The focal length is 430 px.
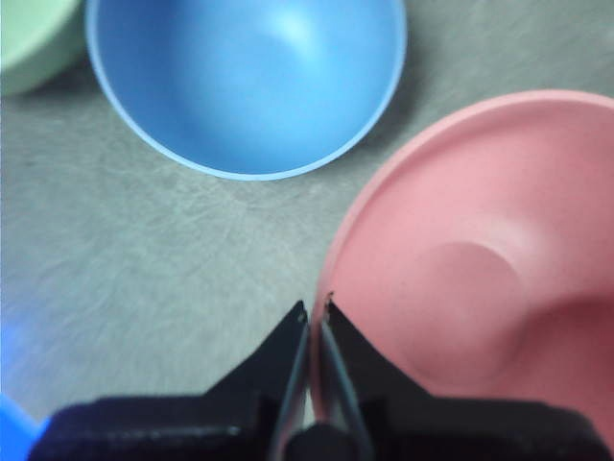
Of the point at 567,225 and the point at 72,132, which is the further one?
the point at 72,132

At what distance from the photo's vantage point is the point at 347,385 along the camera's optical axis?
84 millimetres

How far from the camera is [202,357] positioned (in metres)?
0.264

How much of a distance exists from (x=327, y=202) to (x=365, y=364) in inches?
7.61

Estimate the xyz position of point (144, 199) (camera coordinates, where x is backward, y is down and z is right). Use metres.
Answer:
(-0.269, -0.018, -0.106)

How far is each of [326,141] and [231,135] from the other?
0.202 feet

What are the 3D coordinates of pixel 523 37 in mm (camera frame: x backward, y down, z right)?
(-303, -133, 145)

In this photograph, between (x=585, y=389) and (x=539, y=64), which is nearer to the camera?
(x=585, y=389)

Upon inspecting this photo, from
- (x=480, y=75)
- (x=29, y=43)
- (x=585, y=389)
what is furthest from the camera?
(x=480, y=75)

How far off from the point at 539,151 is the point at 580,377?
8.6 cm

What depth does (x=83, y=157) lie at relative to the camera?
0.268 metres

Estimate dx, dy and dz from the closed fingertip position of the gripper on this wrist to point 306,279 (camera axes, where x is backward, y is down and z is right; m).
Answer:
(-0.140, 0.006, -0.005)

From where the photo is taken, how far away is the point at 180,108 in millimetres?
246

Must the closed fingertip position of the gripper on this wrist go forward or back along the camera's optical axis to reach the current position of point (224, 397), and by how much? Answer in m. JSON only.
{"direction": "back", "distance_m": 0.075}

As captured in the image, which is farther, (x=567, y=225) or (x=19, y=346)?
(x=19, y=346)

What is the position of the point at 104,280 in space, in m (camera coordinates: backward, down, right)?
(-0.262, 0.031, -0.127)

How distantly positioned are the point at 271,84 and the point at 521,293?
7.41 inches

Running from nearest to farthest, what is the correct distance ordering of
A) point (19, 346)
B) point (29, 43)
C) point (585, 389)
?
point (585, 389) < point (29, 43) < point (19, 346)

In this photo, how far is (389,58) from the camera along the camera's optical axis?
0.701 feet

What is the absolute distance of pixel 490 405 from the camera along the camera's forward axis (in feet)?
0.189

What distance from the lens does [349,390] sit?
0.082 m

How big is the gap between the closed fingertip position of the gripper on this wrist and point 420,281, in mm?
72

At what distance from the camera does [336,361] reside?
9.3 centimetres

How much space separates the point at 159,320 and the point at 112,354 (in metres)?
0.033

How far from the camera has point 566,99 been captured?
118 millimetres

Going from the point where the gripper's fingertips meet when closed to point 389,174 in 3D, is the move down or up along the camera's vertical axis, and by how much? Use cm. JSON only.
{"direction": "up", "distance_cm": 4.2}
